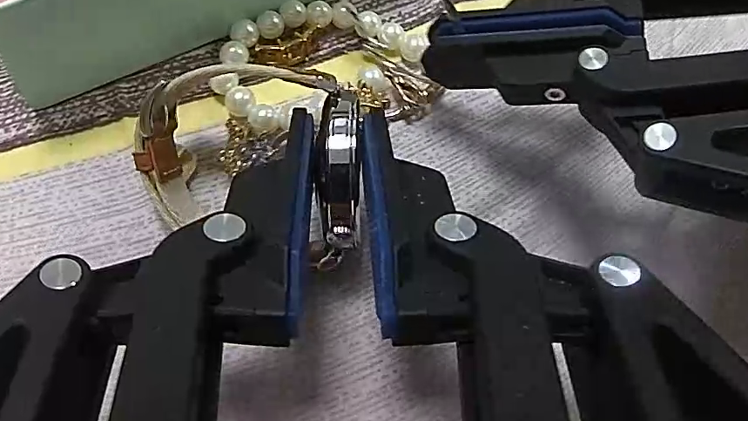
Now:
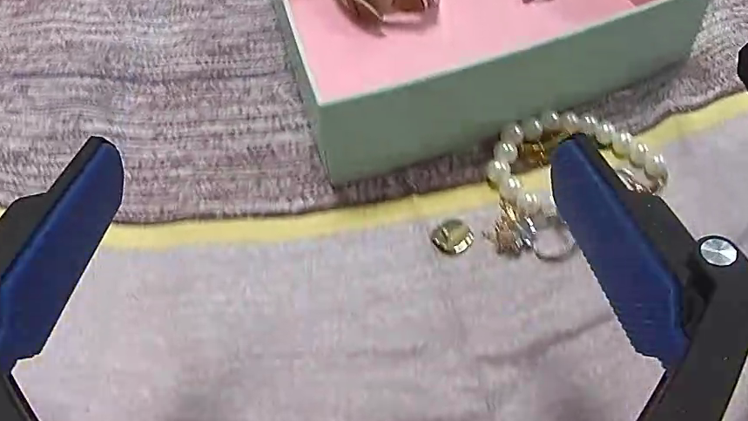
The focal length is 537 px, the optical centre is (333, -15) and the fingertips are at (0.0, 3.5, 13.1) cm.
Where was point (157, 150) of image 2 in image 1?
out of view
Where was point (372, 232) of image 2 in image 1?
[75, 168]
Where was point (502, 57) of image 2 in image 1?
out of view
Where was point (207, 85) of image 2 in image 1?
out of view
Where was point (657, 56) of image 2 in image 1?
out of view
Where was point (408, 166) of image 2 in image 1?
[123, 78]
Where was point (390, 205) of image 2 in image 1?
[98, 132]
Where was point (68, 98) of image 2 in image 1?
out of view
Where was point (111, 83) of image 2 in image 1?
out of view
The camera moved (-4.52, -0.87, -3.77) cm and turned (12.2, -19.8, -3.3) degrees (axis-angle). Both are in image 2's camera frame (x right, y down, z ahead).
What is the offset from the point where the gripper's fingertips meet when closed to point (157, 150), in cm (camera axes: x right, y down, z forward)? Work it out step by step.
Match in image 1: out of view, so can't triangulate
Depth ≈ 22.0 cm
Right of the camera ≈ -7.8 cm
Down from the camera ≈ 7.3 cm
Offset = (right, down, depth) - fingertips = (-7.8, 7.3, 22.0) - (0.0, 3.5, 13.1) = (-7.8, 3.8, 8.9) cm
Between the fingers? no
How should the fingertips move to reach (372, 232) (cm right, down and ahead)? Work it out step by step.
Match in image 1: (75, 168)
Lens distortion: too large to triangulate
Depth ≈ 18.5 cm
Right of the camera ≈ 1.4 cm
Down from the camera ≈ 9.2 cm
Offset = (right, down, depth) - fingertips = (1.4, 9.2, 18.5) - (0.0, 3.5, 13.1) = (1.4, 5.7, 5.4) cm
Between the fingers? no
